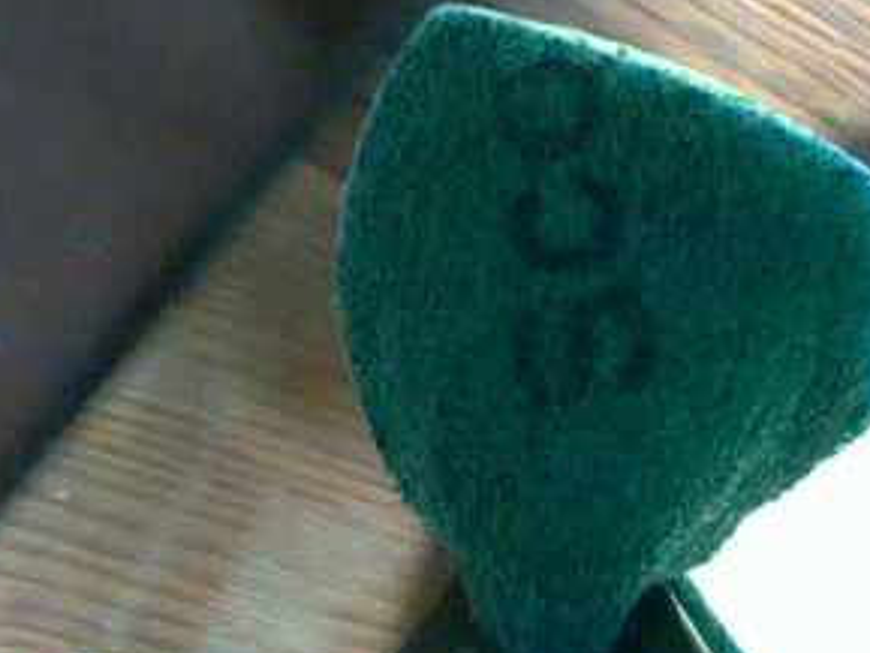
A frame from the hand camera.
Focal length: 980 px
Input: Jaw opening for the green sponge @ (x=648, y=293) in inches? Tell me briefly.
Output: The breadth of the green sponge @ (x=648, y=293) is about 1.7 inches.
